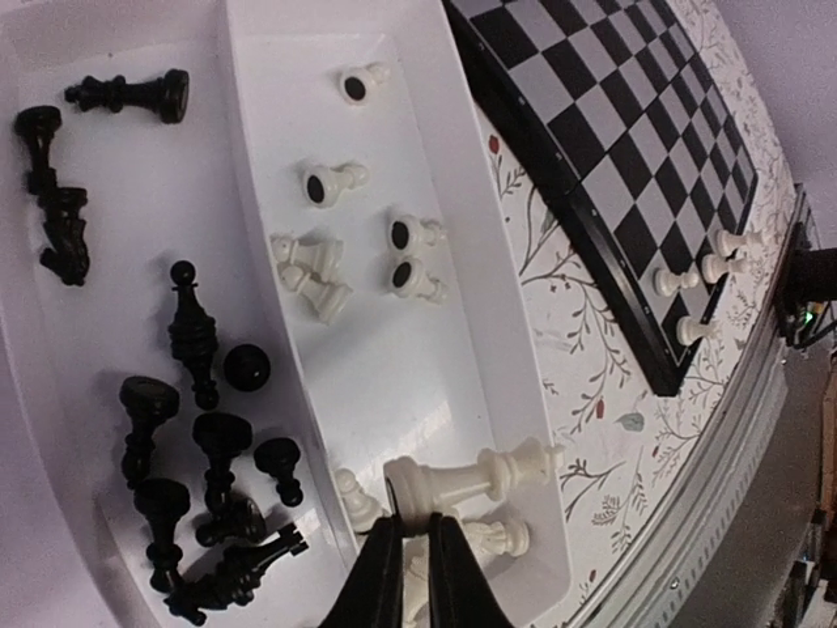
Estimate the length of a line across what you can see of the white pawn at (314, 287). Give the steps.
Actual size ≈ 2.3 cm
Edges: (289, 265), (340, 309)
Size in pixels = √((340 − 289)² + (309 − 265)²) = 67 px
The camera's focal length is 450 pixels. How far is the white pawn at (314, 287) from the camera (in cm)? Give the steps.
Distance = focal length × actual size ÷ size in pixels = 450 × 2.3 ÷ 67 = 15.4 cm
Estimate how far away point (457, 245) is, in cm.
17.9
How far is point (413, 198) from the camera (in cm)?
17.8
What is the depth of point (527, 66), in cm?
19.3
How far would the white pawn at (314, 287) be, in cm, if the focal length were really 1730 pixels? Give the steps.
Distance = focal length × actual size ÷ size in pixels = 1730 × 2.3 ÷ 67 = 59.4 cm
